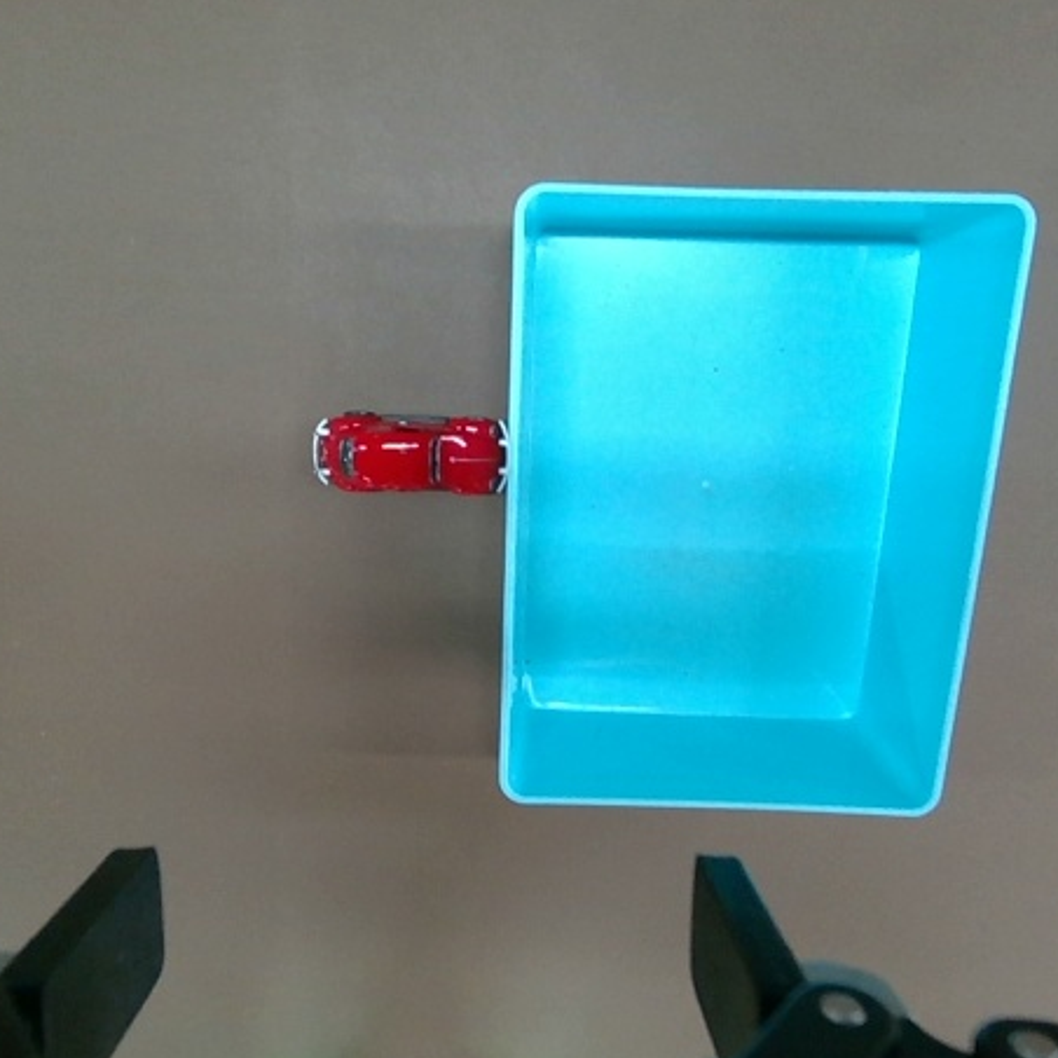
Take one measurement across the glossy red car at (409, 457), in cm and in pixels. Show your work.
Real span ≈ 4.3 cm
Edges: (408, 490), (411, 417)
Span in the image = √((411 − 408)² + (490 − 417)²) = 73 px
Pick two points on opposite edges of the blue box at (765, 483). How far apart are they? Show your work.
Real span ≈ 32.0 cm
Edges: (755, 806), (775, 193)
Span in the image = √((775 − 755)² + (806 − 193)²) = 613 px
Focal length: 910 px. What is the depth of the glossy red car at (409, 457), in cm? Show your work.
Depth = focal length × real span ÷ span in the image = 910 × 4.3 ÷ 73 = 53.6 cm
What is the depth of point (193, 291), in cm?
53.1
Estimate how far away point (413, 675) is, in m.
0.588
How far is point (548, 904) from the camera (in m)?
0.628
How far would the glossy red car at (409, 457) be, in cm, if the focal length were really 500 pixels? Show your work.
Depth = focal length × real span ÷ span in the image = 500 × 4.3 ÷ 73 = 29.5 cm
